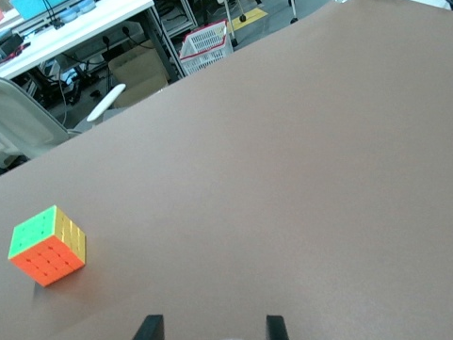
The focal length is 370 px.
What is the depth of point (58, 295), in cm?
42.4
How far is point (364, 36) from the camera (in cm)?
58.1
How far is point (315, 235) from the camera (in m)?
0.348
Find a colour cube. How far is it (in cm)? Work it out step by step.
Position in the image: (47, 243)
Edge pixels: (15, 265), (80, 229)
Apparent span = sqrt((80 - 15)**2 + (265 - 229)**2) = 74 px
Real span ~ 8.5 cm
Depth = focal length * real span / apparent span = 370 * 8.5 / 74 = 42.5 cm
